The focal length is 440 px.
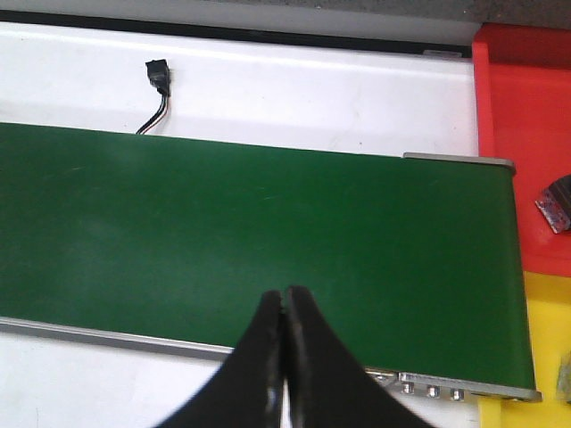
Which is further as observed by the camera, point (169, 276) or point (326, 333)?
point (169, 276)

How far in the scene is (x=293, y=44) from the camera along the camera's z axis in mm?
475

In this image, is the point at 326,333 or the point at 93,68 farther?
the point at 93,68

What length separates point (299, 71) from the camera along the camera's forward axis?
0.456 m

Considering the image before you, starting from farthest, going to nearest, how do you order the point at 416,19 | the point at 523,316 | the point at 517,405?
the point at 416,19 > the point at 517,405 > the point at 523,316

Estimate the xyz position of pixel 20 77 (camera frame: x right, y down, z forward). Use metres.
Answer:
(-0.278, -0.135, 0.471)

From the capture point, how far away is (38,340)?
0.343m

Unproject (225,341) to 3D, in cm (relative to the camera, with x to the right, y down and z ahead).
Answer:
(-3.5, 8.4, 26.9)

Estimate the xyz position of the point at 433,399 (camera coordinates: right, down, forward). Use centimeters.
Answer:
(10.6, 13.7, 31.1)

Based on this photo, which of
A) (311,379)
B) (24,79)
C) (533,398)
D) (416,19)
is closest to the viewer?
(311,379)

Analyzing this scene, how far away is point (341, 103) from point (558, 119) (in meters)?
0.200

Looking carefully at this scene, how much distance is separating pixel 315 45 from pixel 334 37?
0.074 feet

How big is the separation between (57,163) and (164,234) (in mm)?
107

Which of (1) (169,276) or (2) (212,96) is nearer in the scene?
(1) (169,276)

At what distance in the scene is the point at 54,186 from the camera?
325 mm

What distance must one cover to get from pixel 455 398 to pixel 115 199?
0.257m

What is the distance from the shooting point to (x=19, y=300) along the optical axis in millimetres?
287

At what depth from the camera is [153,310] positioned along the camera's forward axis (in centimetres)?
28.0

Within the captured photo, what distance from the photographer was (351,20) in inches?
17.71

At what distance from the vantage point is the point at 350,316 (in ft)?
0.894

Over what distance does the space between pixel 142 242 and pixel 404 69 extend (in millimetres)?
313

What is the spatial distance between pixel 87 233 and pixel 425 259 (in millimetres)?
229

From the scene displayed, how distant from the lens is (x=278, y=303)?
0.336ft
